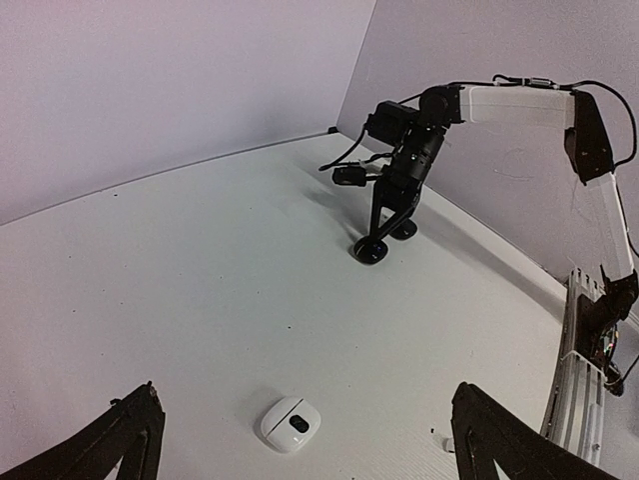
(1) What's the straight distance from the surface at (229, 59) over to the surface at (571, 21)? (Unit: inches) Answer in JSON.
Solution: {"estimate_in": 27.2}
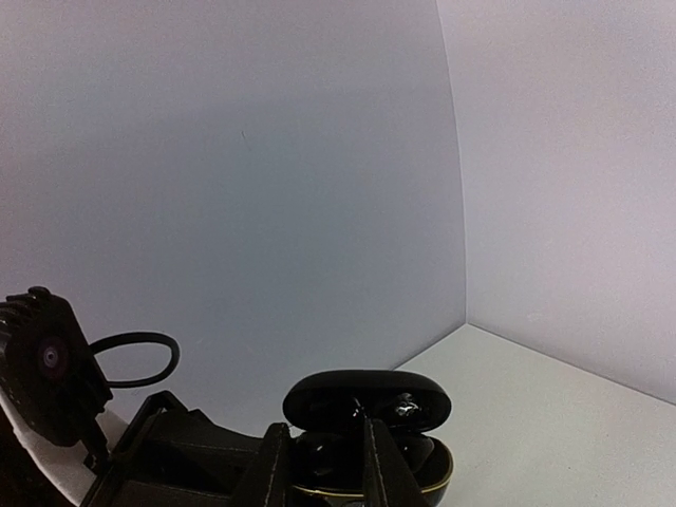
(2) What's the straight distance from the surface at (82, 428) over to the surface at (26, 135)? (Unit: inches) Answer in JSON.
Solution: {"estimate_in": 13.8}
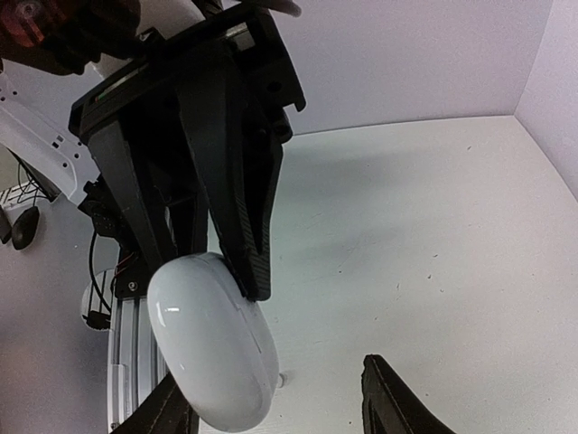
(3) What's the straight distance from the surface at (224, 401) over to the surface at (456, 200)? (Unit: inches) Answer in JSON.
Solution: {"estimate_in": 19.0}
